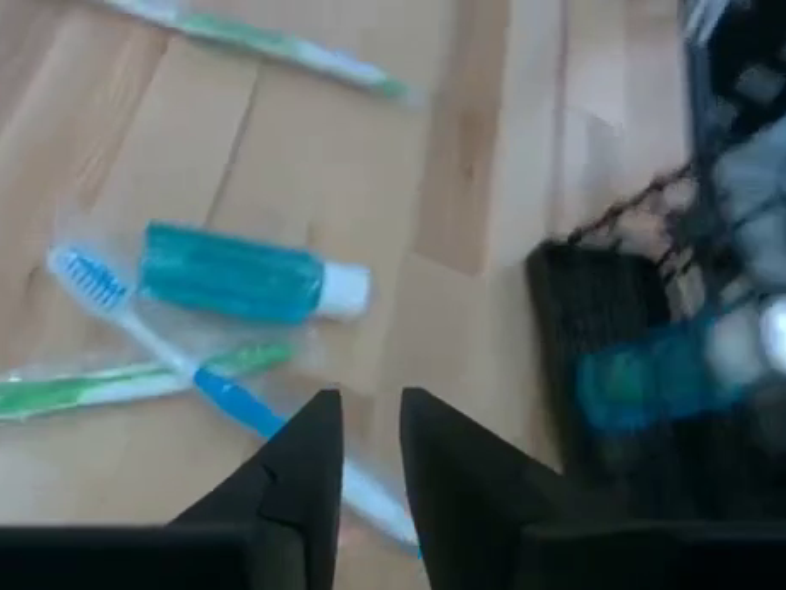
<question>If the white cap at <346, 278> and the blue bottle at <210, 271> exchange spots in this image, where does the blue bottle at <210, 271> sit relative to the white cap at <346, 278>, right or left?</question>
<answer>Right</answer>
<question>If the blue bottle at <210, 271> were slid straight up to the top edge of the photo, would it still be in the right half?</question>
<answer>No</answer>
